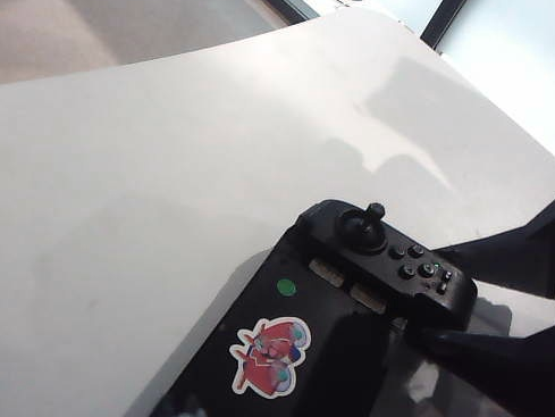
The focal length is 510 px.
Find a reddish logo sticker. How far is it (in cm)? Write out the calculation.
Location: (270, 350)
Opposite edges: (270, 320), (270, 398)
Size in pixels = 398 - 320 = 78 px
Physical size ≈ 3.7 cm
Distance = focal length × physical size / size in pixels = 510 × 3.7 / 78 = 24.2 cm
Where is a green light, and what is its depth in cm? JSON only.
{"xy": [286, 286], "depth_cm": 27.6}
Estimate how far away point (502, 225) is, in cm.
39.4
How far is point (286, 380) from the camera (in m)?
0.25
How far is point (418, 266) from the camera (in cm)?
29.3
